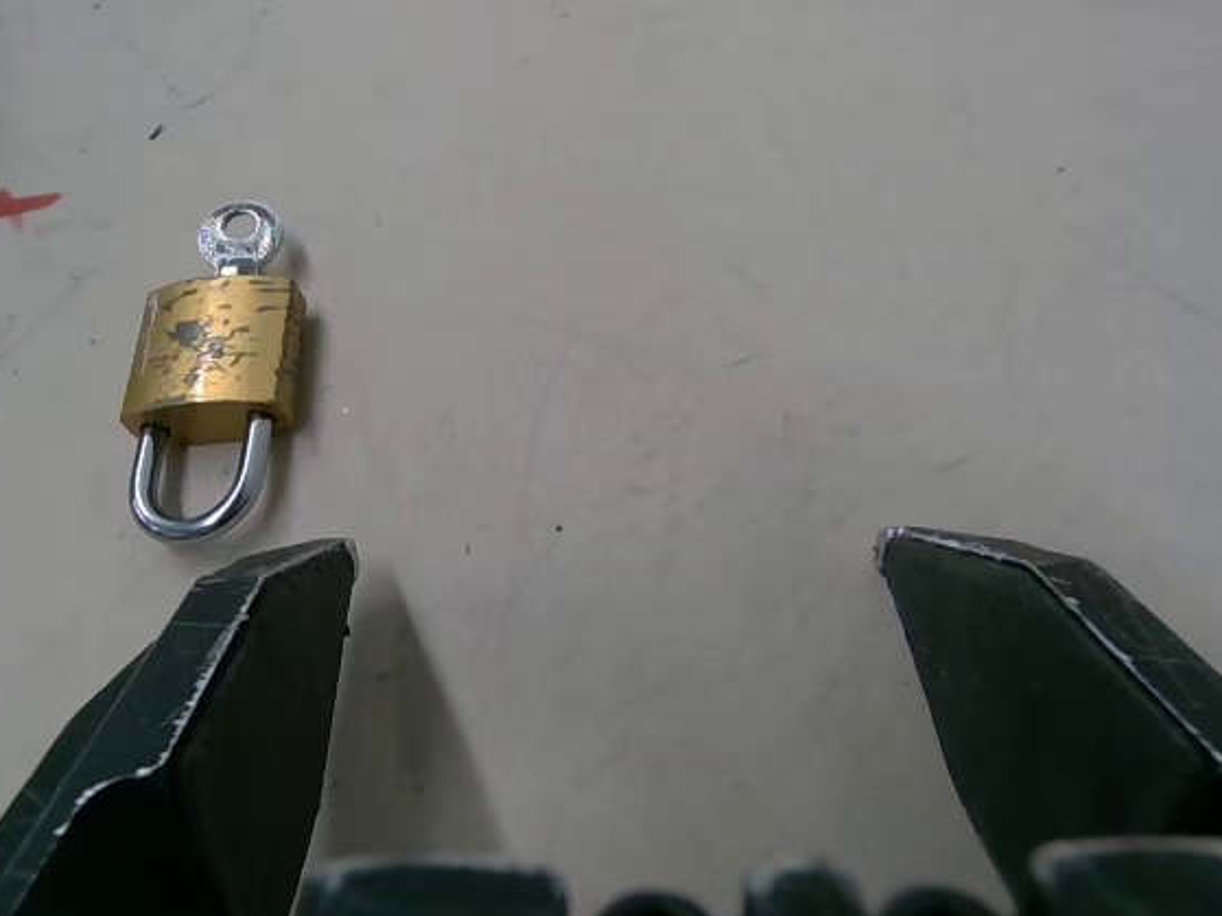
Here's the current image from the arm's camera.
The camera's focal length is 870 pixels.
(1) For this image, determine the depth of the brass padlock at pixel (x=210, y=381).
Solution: 12.3 cm
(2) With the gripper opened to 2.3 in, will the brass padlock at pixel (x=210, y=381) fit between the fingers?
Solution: yes
